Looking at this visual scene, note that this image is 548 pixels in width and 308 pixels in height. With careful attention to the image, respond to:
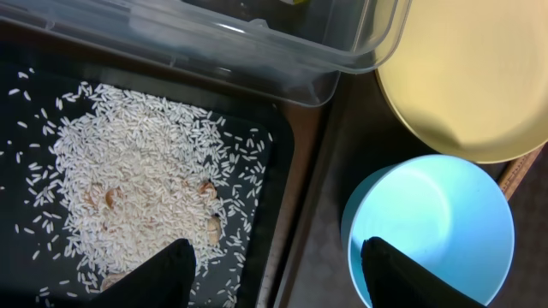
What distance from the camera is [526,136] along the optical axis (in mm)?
225

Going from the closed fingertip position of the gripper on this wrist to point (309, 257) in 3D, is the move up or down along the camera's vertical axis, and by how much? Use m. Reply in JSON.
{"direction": "down", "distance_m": 0.048}

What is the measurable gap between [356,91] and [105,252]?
0.223m

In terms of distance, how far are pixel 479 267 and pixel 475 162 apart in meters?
0.079

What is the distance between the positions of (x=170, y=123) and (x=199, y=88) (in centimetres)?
3.2

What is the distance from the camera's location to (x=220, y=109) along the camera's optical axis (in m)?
0.205

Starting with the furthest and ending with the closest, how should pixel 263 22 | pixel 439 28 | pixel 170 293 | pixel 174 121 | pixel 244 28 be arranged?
pixel 439 28 > pixel 174 121 > pixel 263 22 > pixel 244 28 > pixel 170 293

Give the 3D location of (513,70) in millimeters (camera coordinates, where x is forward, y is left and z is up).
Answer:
(232, -200, 71)

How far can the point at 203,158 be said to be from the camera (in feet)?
0.673

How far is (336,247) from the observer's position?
22.2cm

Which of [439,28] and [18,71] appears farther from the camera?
[439,28]

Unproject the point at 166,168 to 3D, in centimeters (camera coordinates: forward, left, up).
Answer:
(19.9, 7.9, -1.0)

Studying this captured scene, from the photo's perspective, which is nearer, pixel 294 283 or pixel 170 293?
pixel 170 293

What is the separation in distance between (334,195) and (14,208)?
22.9 cm

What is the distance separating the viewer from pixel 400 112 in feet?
0.715

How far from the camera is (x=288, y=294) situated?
220 millimetres

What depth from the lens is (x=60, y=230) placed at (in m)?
0.195

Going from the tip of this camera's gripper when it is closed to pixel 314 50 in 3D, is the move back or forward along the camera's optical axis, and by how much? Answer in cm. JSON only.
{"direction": "forward", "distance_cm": 1.8}

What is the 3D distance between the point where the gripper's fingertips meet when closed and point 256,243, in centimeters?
12.4

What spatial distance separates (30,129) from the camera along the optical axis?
0.189 meters

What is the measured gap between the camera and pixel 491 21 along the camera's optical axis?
0.745ft

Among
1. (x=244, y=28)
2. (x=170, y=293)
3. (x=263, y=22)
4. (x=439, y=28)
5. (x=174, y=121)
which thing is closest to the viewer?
(x=170, y=293)

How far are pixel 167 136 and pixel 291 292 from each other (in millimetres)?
153

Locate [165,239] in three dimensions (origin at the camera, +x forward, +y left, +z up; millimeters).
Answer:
(201, 80, -62)

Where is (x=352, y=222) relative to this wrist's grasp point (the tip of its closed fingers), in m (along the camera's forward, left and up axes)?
(0.082, -0.050, -0.009)

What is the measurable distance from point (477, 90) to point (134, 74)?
27.0 centimetres

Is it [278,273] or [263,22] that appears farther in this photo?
[278,273]
